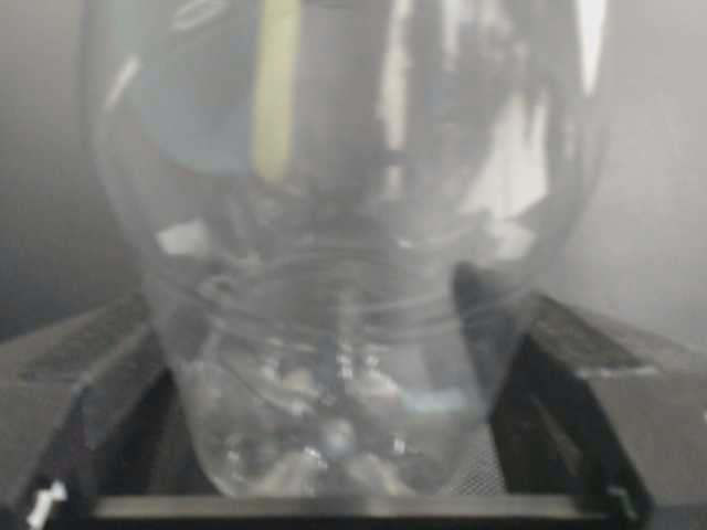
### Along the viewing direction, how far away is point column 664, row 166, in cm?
Approximately 16.7 cm

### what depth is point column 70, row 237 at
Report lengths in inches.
Approximately 6.2 in

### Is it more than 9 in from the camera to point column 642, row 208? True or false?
False

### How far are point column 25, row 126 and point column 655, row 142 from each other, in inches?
Approximately 5.9 in

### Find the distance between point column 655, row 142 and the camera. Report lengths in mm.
Approximately 168 mm

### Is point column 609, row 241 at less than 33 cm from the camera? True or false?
True

